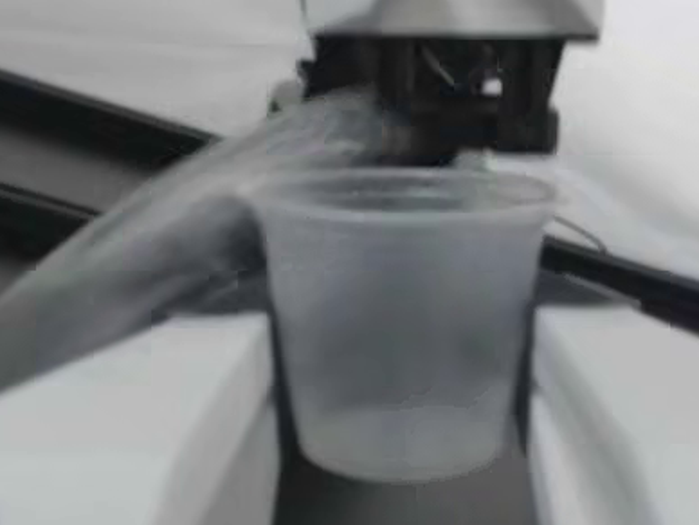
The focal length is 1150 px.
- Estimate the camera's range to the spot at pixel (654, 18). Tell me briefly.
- 78.3 cm or so.
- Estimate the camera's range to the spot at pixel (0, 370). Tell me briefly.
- Roughly 46.8 cm.
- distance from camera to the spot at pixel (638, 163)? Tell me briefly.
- Approximately 82.2 cm.
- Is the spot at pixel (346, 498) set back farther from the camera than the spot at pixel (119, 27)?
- no
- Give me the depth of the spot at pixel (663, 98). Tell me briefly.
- 80.1 cm from the camera.
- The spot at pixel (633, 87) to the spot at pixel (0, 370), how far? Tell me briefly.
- 50.6 cm or so.
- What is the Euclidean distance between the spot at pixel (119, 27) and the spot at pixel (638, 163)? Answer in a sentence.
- It comes to 39.0 cm.
